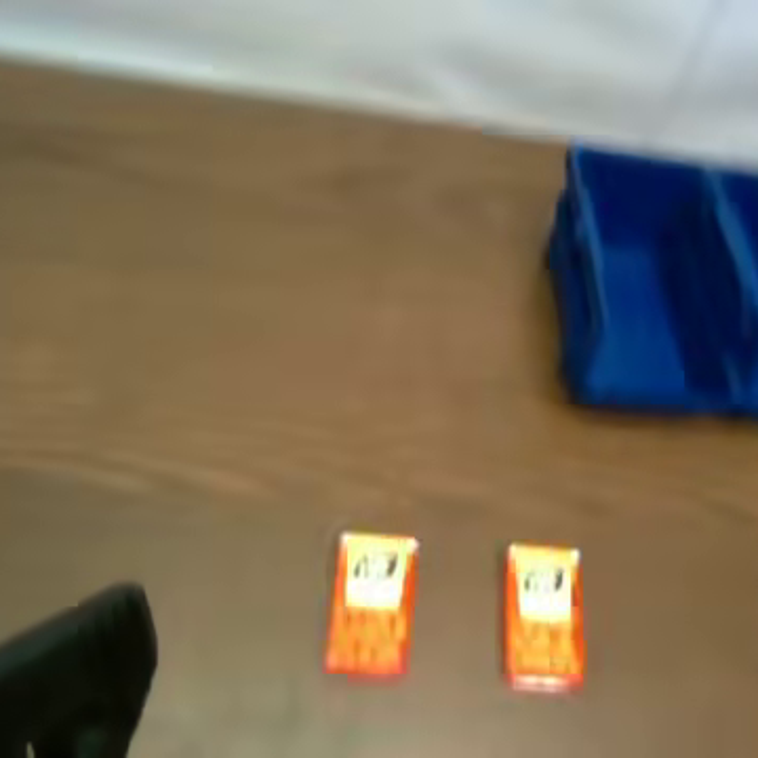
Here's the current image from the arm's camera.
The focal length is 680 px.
(1) Which way should the blue tray at (756, 335) be pushed to move it toward the middle of the photo, right or left?
Solution: Left.
(2) To slide the orange box at (546, 632) away from the centre of the photo, which side of it should I push, left or right?
Solution: Left.
